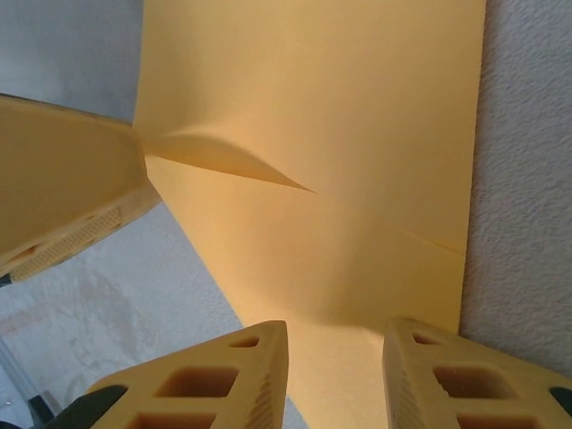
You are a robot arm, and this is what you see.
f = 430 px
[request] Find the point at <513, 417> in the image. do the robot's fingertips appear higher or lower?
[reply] Higher.
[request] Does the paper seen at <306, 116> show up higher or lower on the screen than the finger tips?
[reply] Higher.
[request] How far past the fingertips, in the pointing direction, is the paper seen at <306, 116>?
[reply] Approximately 2.2 centimeters.
